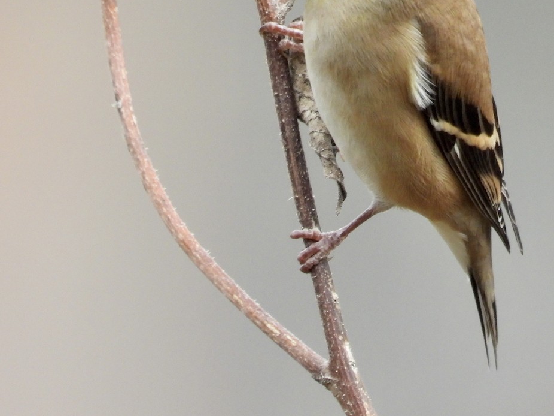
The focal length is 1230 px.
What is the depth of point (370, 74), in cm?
27.9
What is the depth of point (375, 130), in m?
0.284
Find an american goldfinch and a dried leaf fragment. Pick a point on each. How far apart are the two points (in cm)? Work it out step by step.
American goldfinch: pixel (398, 70), depth: about 28.0 cm
Dried leaf fragment: pixel (316, 124), depth: about 26.3 cm
Offset across the image: about 2.2 cm
Depth offset = 28.0 - 26.3 = 1.7 cm
Straight-line distance = sqrt(offset across the image^2 + depth offset^2) = sqrt(2.2^2 + 1.7^2) = 2.8 cm
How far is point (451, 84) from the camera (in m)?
0.292
